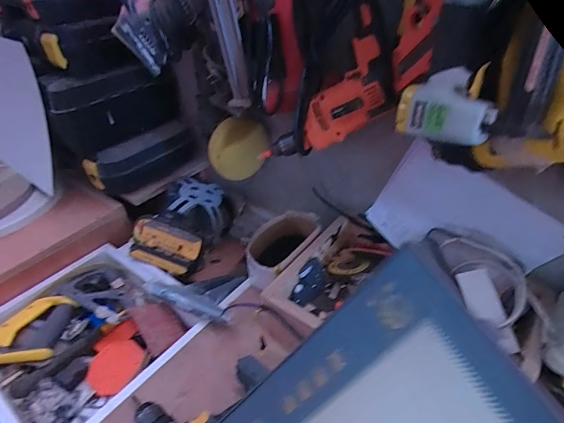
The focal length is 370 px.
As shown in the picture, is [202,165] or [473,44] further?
[202,165]

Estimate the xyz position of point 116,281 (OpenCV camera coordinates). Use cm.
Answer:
(-38.1, 16.1, 84.0)

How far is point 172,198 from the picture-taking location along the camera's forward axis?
0.915m

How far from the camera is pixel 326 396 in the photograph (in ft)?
0.929

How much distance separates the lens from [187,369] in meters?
0.627

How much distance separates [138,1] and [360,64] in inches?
17.27

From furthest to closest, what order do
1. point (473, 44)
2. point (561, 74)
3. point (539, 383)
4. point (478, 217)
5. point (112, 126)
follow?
point (112, 126), point (478, 217), point (539, 383), point (473, 44), point (561, 74)

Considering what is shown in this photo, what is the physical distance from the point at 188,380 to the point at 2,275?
1.506 ft

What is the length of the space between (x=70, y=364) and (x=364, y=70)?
2.461 ft

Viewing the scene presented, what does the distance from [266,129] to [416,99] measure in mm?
365

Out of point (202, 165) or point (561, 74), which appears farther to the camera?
point (202, 165)

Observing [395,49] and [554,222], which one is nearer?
[395,49]

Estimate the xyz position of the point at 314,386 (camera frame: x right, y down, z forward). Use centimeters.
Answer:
(2.6, 14.1, 29.4)

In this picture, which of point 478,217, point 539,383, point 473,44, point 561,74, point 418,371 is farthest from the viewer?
point 478,217

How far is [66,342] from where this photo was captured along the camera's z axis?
2.398ft

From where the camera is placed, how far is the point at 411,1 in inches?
19.02

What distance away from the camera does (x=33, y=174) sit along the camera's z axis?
1125 millimetres

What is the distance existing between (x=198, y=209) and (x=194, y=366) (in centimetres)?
38.9

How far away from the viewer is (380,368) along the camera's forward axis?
25.8 centimetres

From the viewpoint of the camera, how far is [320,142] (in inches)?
24.82

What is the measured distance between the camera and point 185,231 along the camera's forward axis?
0.869m

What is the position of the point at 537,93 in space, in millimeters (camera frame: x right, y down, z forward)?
(265, -123, 379)

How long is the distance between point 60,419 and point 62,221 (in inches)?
17.36
